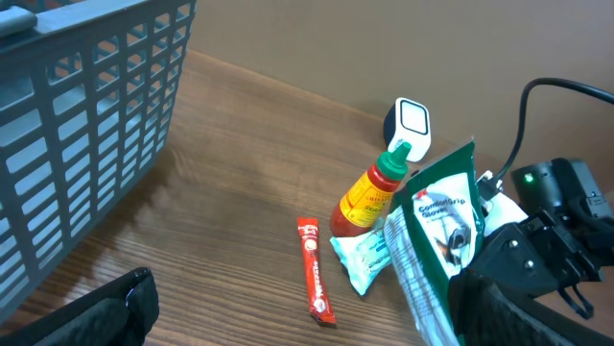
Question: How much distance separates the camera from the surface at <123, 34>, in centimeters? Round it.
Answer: 20 cm

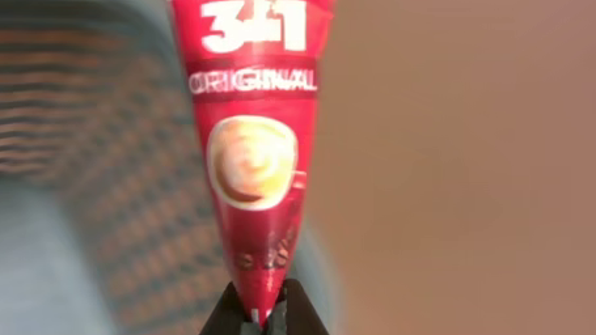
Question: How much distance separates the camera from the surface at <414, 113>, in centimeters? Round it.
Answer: 54 cm

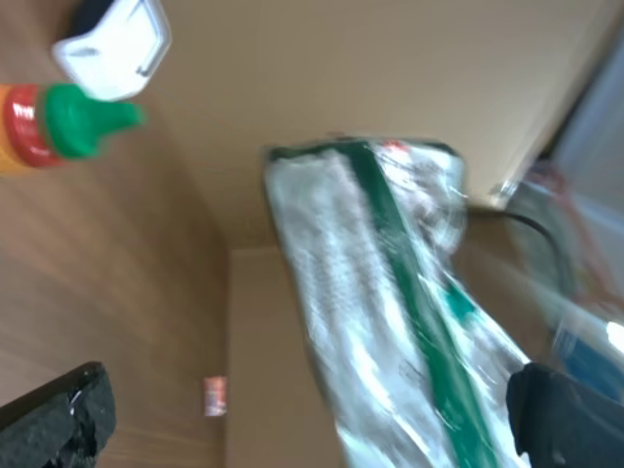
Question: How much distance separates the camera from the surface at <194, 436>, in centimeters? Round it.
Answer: 76 cm

